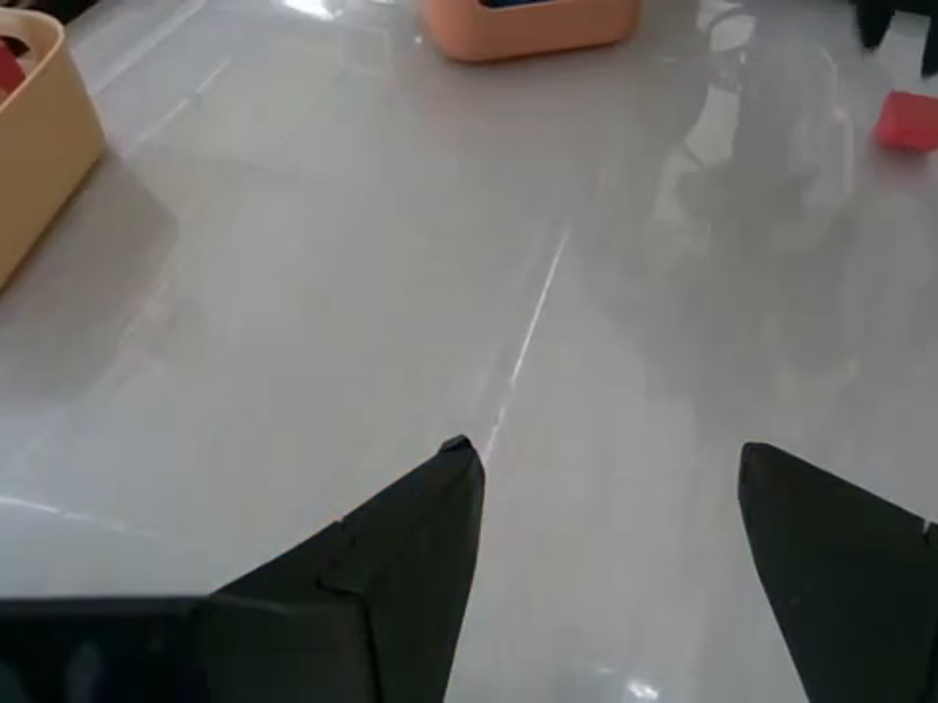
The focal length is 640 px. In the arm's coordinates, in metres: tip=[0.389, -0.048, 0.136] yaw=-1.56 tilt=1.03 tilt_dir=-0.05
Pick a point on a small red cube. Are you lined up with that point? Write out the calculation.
Small red cube: at (911, 124)
Going straight down, the gripper lands at: (550, 651)
Error right in the picture ~ 0.203 m
Error up in the picture ~ 0.278 m
Picture right, in the arm's axes = (cos(yaw), sin(yaw)) = (cos(-1.56), sin(-1.56)) = (0.011, -1.000)
Picture up, in the arm's axes = (-sin(yaw), cos(yaw)) = (1.000, 0.011)
Move = error right * picture right + error up * picture up = 0.203 * (0.011, -1.000) + 0.278 * (1.000, 0.011) = (0.280, -0.200) m
Target = tip + move = (0.389, -0.048) + (0.280, -0.200) = (0.669, -0.248) m
Length of the move = sqrt(0.280**2 + (-0.200)**2) = 0.344 m
Lined up (within 0.02 m)? 0.344 >= 0.02, so no
